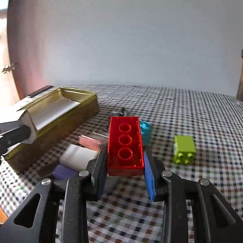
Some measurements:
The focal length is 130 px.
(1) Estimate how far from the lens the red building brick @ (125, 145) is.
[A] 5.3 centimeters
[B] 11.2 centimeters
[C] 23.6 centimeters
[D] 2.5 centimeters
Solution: [B] 11.2 centimeters
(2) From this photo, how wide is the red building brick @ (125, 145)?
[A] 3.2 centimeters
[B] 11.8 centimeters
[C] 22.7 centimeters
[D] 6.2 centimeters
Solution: [A] 3.2 centimeters
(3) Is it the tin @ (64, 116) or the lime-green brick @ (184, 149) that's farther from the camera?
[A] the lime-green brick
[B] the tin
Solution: [B] the tin
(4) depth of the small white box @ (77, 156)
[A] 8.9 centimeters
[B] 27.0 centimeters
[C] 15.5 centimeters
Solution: [C] 15.5 centimeters
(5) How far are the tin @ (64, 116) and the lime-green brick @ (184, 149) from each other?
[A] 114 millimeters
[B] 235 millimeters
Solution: [B] 235 millimeters
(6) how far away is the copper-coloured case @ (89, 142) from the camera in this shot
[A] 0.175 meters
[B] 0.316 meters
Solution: [A] 0.175 meters
